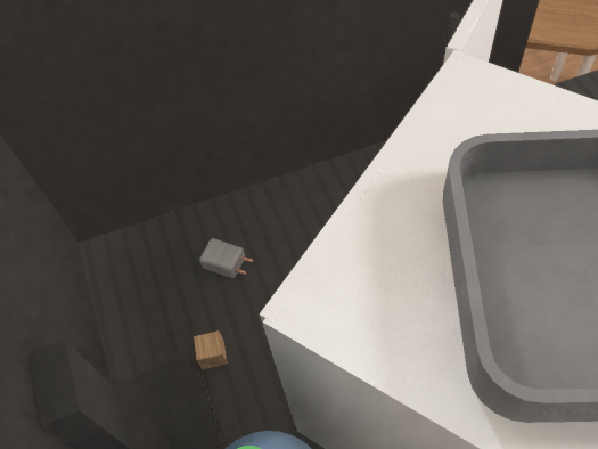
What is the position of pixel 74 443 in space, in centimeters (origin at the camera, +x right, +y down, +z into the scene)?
(-16.1, 15.7, 43.3)

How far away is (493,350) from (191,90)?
701mm

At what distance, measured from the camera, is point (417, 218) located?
0.45 meters

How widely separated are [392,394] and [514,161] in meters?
0.20

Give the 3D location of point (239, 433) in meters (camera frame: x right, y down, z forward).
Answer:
(-0.065, 0.229, 0.655)

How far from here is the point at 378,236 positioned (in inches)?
17.63

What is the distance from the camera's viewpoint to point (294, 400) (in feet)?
1.79

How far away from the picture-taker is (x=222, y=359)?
68.9 centimetres

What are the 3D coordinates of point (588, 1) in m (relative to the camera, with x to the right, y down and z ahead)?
(0.779, -0.599, 1.605)

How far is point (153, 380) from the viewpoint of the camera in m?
0.69

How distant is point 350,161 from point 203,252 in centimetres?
24.9

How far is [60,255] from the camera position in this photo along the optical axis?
2.045 ft

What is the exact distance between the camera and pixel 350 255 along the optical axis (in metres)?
0.44

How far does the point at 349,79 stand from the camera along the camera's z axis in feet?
3.45

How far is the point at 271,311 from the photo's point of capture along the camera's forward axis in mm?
420
